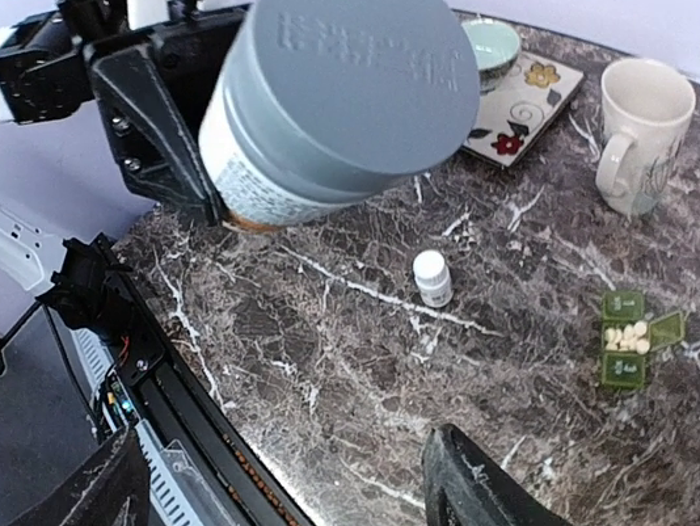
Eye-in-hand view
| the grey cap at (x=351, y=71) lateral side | Right |
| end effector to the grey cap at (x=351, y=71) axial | 0.8 inches |
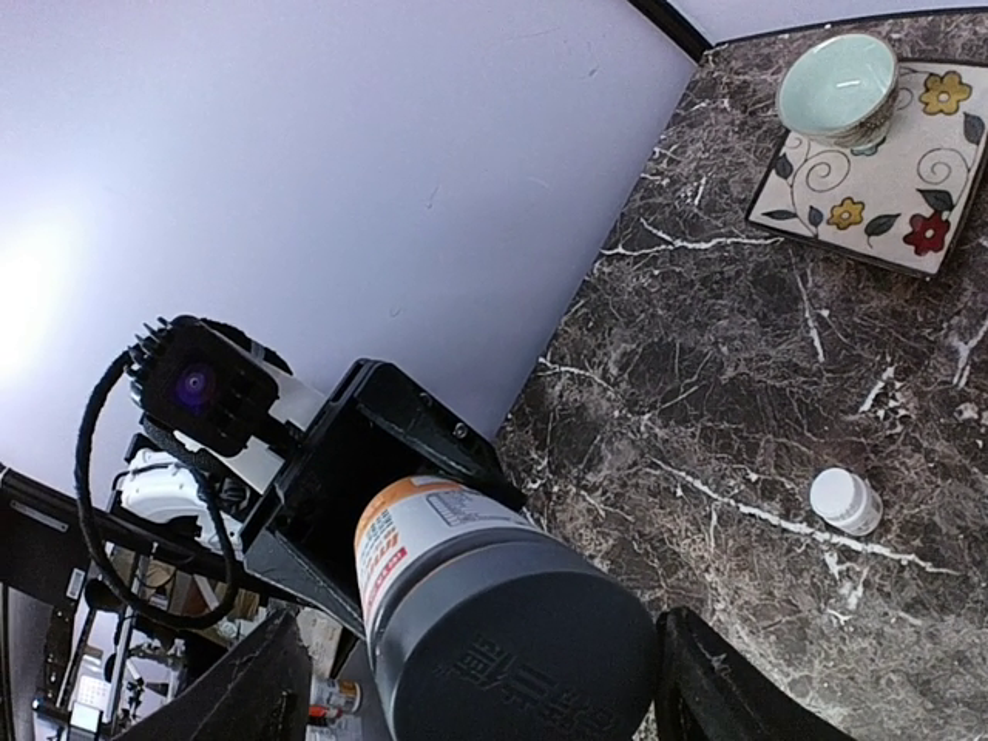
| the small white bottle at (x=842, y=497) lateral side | Right |
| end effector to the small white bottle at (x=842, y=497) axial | 4.9 inches |
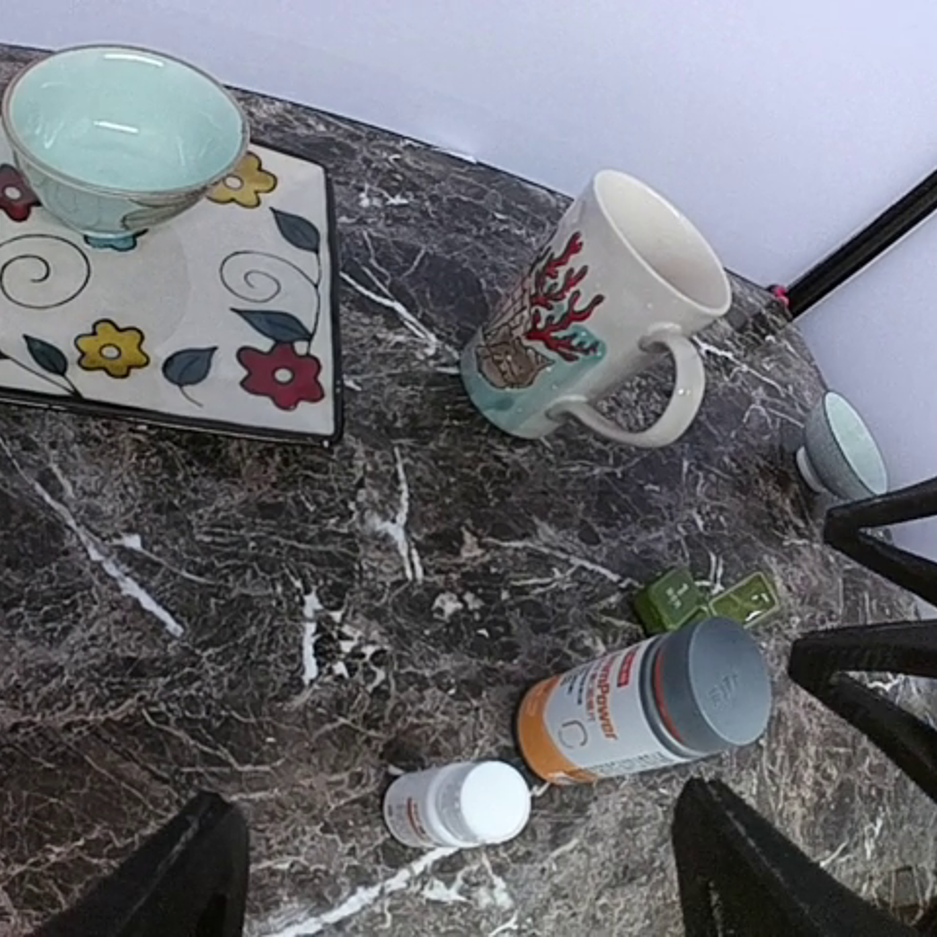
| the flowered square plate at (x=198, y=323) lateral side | Left |
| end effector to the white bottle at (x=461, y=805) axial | 3.1 inches |
